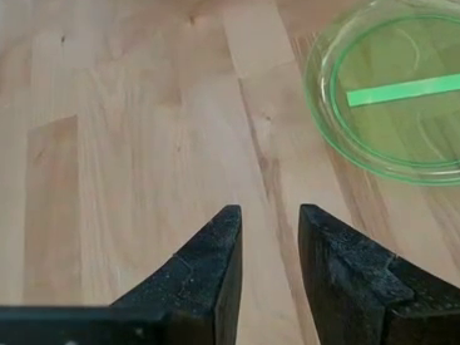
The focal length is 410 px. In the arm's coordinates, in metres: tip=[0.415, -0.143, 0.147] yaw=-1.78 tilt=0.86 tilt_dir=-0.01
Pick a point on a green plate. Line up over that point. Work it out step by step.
Green plate: pixel (435, 79)
Spot straight below the gripper: (308, 307)
Gap right in the picture ≈ 0.098 m
Gap up in the picture ≈ 0.141 m
Picture right, in the arm's axes = (cos(yaw), sin(yaw)) = (cos(-1.78), sin(-1.78)) = (-0.208, -0.978)
Picture up, in the arm's axes = (-sin(yaw), cos(yaw)) = (0.978, -0.208)
Move = gap right × picture right + gap up × picture up = 0.098 × (-0.208, -0.978) + 0.141 × (0.978, -0.208) = (0.118, -0.125) m
Goal = tip + move = (0.415, -0.143) + (0.118, -0.125) = (0.533, -0.268) m
Distance to move = √(0.118² + (-0.125)²) = 0.172 m
Lined up before the move (within 0.02 m)? 0.172 ≥ 0.02, so no
